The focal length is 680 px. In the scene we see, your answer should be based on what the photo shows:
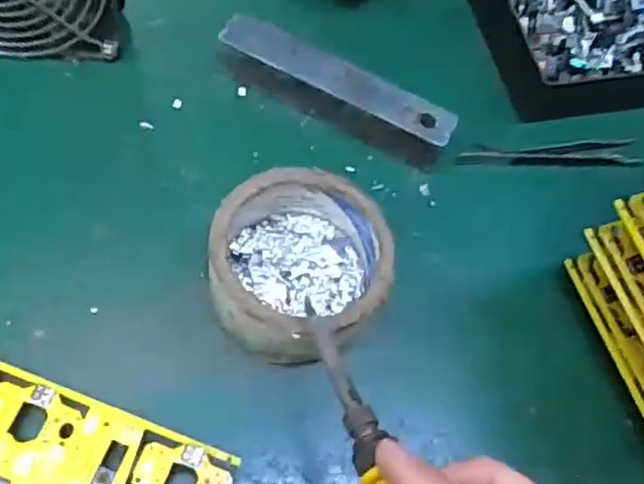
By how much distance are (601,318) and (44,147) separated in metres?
0.306

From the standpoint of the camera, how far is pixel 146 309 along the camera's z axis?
0.328 metres

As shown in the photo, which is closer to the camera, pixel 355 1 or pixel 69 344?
pixel 69 344

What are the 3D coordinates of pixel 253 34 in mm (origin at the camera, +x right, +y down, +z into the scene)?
(-39, -112, 387)

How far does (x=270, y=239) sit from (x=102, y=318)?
0.093 m

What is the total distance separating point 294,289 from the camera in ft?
1.118

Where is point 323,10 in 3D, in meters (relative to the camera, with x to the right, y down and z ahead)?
(0.000, -0.146, 0.453)

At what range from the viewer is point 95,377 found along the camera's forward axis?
0.308 m

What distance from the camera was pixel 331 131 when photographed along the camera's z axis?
401 millimetres

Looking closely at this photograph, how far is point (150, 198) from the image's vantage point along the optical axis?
36.1 cm

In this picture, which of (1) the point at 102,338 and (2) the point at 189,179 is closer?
(1) the point at 102,338

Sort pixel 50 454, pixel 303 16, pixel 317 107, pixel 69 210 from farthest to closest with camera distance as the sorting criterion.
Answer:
1. pixel 303 16
2. pixel 317 107
3. pixel 69 210
4. pixel 50 454

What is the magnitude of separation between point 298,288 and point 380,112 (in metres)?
0.113

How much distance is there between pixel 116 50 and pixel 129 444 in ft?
0.736

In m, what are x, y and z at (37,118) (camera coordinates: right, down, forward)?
(-0.155, -0.066, 0.372)

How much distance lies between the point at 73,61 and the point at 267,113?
11.3 centimetres

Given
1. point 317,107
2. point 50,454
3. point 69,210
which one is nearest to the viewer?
point 50,454

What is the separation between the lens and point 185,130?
0.385m

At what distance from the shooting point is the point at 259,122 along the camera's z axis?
0.396 m

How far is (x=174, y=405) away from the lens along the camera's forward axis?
312 millimetres

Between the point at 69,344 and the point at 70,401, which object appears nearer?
the point at 70,401

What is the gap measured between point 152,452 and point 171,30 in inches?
9.99

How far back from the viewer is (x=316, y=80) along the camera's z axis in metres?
0.386
